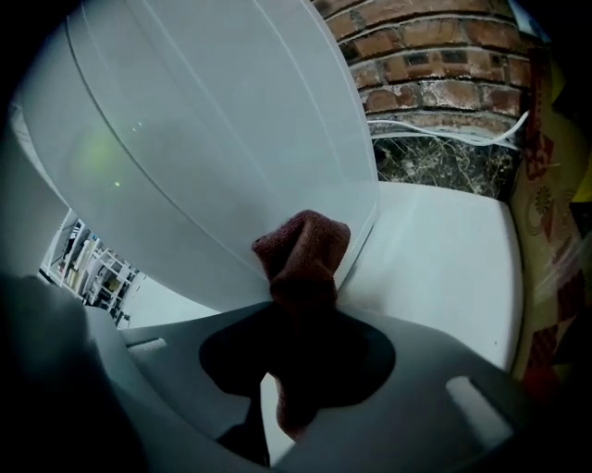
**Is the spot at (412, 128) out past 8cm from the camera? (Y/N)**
Y

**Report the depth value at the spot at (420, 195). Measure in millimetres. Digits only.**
251

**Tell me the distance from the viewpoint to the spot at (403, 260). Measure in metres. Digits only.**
0.197

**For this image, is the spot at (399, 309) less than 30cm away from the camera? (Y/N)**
Y

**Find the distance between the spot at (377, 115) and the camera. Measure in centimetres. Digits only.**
22.9

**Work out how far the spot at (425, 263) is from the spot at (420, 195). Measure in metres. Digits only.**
0.171

